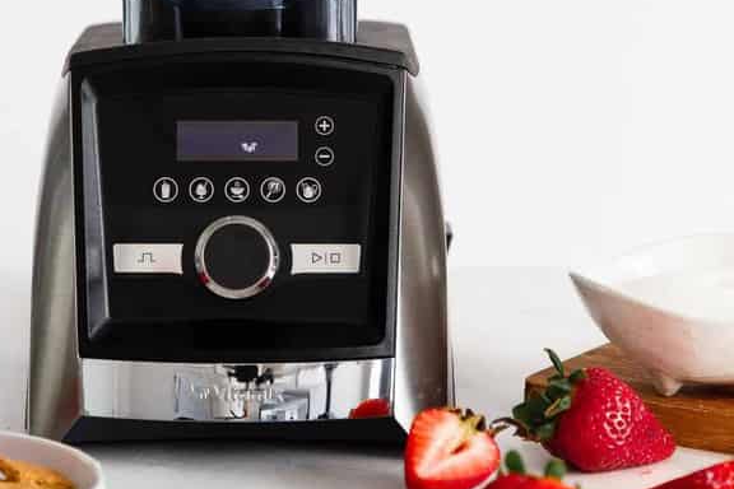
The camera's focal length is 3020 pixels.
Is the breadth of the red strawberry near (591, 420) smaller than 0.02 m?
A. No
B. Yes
A
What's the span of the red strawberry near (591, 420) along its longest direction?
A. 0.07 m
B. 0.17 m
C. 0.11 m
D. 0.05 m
A
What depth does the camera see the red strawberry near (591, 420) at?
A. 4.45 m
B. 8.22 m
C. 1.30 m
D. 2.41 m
C
